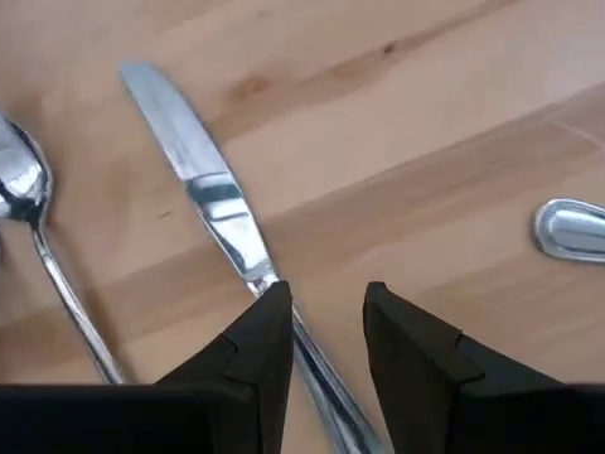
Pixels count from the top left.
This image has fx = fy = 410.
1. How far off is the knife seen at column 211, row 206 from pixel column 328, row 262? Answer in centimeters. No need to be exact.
~5cm
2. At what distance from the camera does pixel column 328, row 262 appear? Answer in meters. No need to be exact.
Close to 0.15m.
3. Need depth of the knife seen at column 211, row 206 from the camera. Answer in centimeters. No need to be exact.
It's 16cm away.
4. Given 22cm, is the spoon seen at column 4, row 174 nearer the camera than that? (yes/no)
yes
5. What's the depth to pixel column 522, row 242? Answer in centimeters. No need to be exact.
Around 15cm.
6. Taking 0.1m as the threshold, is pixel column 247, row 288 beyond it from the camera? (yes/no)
yes
